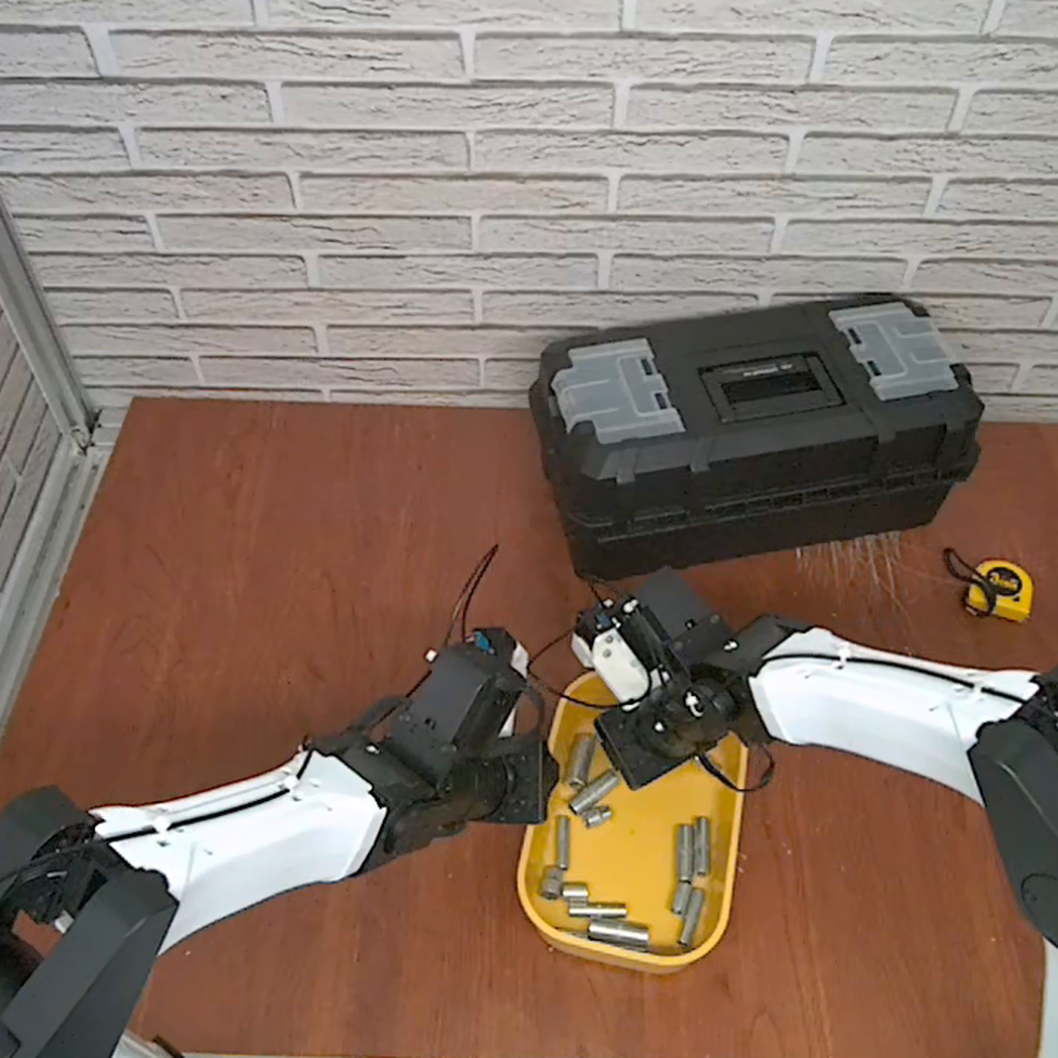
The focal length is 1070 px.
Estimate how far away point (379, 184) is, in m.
1.043
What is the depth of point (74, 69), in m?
0.949
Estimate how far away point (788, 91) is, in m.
0.967
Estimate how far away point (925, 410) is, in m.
1.011
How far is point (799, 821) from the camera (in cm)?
93.6
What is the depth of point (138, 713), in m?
1.003
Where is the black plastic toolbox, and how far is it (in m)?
(690, 447), 0.974 m
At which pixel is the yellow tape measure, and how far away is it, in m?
(997, 588), 1.060 m
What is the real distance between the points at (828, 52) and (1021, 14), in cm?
16.0
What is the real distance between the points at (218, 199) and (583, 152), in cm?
36.0
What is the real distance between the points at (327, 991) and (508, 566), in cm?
44.1
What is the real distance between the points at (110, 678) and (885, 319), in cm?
83.6
